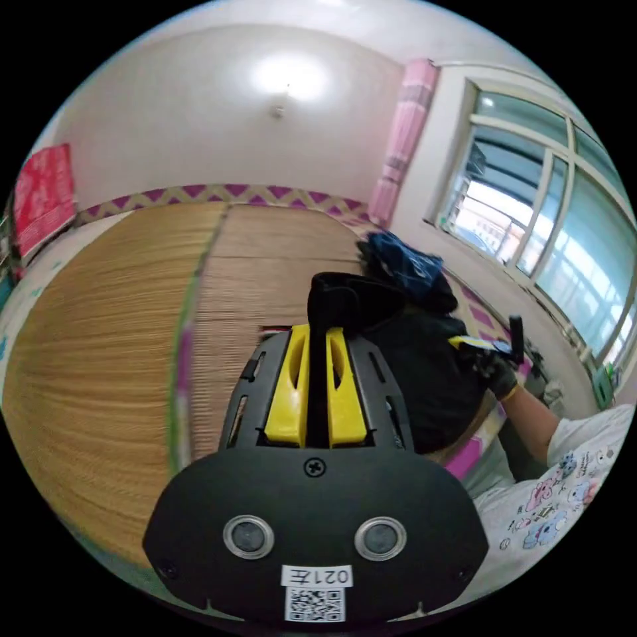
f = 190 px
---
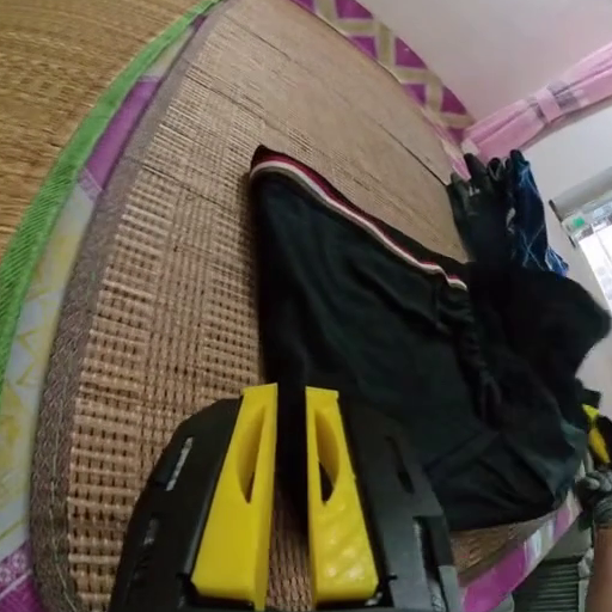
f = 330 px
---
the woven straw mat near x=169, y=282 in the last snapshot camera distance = 16.7 centimeters
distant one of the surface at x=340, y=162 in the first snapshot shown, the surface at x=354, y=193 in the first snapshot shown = the surface at x=354, y=193 in the first snapshot shown
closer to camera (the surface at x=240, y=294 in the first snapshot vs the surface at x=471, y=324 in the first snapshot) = the surface at x=240, y=294 in the first snapshot
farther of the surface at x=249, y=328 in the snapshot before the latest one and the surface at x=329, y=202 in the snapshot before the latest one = the surface at x=329, y=202 in the snapshot before the latest one
